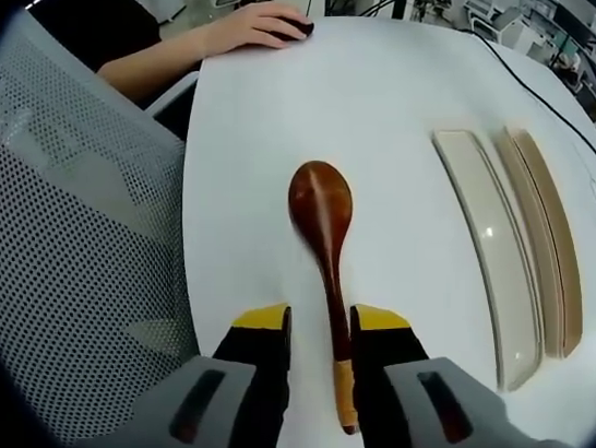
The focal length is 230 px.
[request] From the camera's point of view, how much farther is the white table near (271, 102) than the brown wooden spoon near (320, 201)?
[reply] 5.5cm.
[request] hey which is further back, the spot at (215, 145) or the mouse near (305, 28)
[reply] The mouse near (305, 28).
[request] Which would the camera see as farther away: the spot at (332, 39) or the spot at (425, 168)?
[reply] The spot at (332, 39).
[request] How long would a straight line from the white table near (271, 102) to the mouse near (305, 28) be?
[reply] 16.0cm.
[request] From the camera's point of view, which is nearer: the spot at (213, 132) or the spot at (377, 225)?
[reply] The spot at (377, 225).
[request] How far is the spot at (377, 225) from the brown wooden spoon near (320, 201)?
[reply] 4.1cm.
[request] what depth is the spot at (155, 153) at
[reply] 16.3cm.
